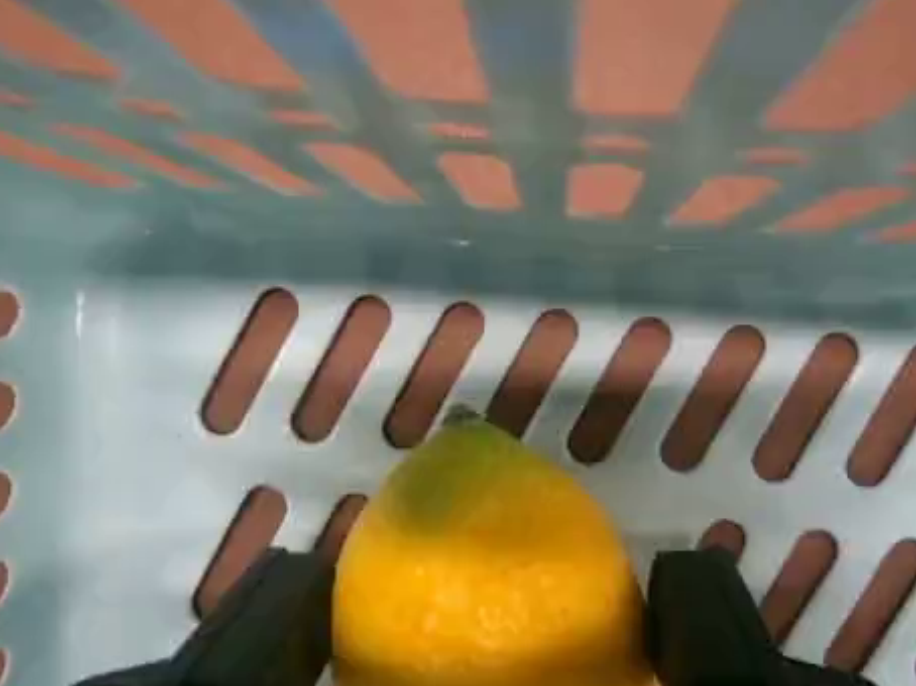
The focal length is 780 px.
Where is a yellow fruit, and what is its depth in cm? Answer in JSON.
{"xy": [491, 620], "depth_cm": 11.8}
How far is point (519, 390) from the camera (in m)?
0.18
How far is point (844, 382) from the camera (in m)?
0.18
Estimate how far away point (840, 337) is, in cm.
18.0
